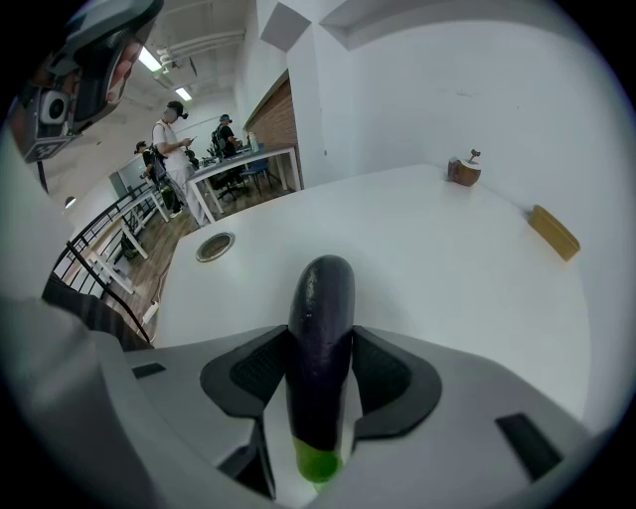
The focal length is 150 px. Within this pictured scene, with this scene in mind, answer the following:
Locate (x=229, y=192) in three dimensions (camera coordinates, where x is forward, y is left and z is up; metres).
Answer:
(2.473, 1.791, 1.167)

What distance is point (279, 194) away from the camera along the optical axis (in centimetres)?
235.7

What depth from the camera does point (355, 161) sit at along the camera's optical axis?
0.851m

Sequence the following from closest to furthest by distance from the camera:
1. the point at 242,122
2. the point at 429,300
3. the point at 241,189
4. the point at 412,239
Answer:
the point at 429,300 → the point at 412,239 → the point at 241,189 → the point at 242,122

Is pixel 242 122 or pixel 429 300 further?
pixel 242 122

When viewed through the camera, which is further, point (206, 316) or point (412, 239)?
point (412, 239)

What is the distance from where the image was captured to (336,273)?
0.109 m

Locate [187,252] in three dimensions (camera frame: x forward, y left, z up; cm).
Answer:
(20.5, 23.1, 0.3)

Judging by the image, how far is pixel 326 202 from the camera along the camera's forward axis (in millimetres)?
270

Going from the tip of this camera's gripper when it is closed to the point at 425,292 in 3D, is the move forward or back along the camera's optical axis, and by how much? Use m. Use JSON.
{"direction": "forward", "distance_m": 0.021}

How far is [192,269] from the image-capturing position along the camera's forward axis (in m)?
0.174

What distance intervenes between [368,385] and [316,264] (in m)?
0.091

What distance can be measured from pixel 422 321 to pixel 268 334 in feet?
0.403

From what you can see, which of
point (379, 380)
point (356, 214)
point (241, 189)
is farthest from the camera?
point (241, 189)

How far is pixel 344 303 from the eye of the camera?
4.03 inches

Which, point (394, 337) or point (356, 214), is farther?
point (356, 214)

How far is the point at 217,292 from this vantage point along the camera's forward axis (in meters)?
0.145

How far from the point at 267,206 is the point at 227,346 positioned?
26.6 cm

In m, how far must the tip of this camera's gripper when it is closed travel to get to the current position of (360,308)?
0.044

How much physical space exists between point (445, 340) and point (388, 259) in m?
0.098

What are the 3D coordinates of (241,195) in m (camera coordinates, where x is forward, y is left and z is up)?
(2.557, 1.548, 1.112)

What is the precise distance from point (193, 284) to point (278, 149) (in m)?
1.777

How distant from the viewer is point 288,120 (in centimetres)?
140.4

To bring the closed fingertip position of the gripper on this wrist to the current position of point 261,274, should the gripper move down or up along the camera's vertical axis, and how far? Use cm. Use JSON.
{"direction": "up", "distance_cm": 2.9}

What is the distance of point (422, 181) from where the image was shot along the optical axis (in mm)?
341

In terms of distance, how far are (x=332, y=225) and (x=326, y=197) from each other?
0.324 feet

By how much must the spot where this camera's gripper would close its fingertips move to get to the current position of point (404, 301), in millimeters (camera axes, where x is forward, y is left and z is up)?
(17, -82, 9)
